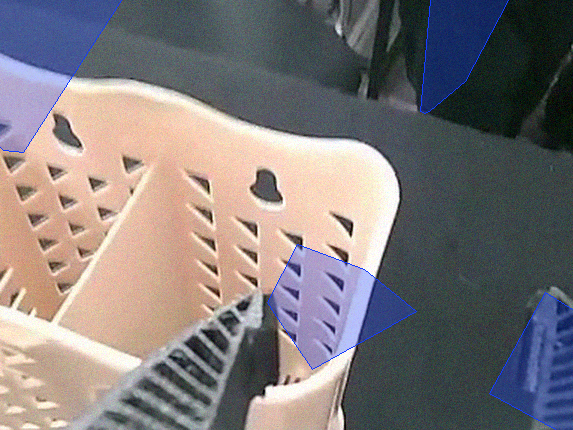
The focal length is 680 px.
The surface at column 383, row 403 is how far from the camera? 11.5 in
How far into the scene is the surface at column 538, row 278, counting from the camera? 12.6 in
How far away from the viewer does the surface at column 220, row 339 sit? 4.5 in
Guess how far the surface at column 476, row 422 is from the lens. 11.2 in
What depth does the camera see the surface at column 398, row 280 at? 12.7 in
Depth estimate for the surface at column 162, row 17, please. 32.5 in
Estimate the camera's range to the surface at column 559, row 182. 13.7 in
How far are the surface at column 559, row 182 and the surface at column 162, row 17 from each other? 23.7 in
